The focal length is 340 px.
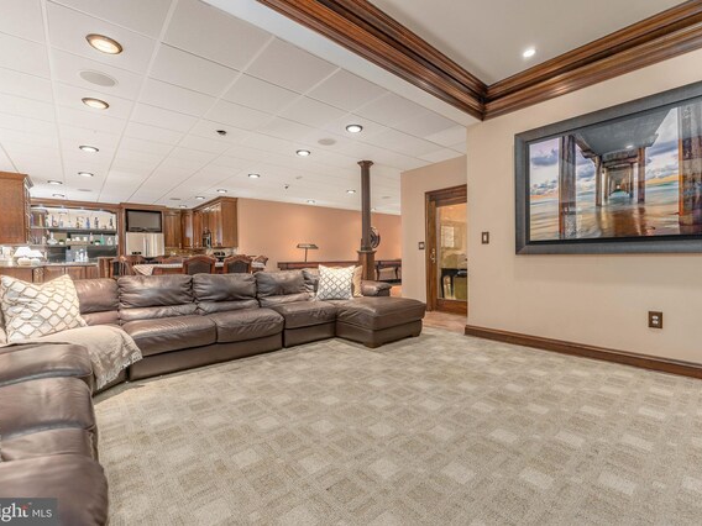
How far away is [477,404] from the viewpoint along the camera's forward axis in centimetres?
221

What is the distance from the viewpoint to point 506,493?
140 cm

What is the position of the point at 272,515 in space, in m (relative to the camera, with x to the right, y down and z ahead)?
(-0.30, 0.99, 1.34)

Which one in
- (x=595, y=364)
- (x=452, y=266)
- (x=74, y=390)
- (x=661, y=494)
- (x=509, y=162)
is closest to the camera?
(x=661, y=494)

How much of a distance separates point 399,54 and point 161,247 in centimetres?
1013

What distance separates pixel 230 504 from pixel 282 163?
5296mm

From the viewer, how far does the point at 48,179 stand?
22.8ft

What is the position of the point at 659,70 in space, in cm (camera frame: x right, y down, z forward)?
(254, -158, 266)

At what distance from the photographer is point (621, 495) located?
4.45 ft

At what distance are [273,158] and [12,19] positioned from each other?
3.36 m

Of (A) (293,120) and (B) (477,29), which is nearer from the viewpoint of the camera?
(B) (477,29)

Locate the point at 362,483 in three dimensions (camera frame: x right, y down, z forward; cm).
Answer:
(6, 98, 150)

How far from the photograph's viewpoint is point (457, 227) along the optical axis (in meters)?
5.75

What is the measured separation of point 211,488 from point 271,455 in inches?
12.0

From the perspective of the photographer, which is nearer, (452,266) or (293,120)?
(293,120)

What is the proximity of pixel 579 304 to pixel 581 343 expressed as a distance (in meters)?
0.38

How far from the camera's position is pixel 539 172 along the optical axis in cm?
339

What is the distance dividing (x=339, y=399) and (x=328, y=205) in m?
8.62

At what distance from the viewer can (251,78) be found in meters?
3.15

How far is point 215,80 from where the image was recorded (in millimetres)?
3197

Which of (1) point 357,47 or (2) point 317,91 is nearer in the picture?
(1) point 357,47

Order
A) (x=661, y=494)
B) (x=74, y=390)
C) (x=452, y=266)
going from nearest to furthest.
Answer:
(x=661, y=494) < (x=74, y=390) < (x=452, y=266)

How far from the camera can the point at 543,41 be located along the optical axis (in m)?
2.87
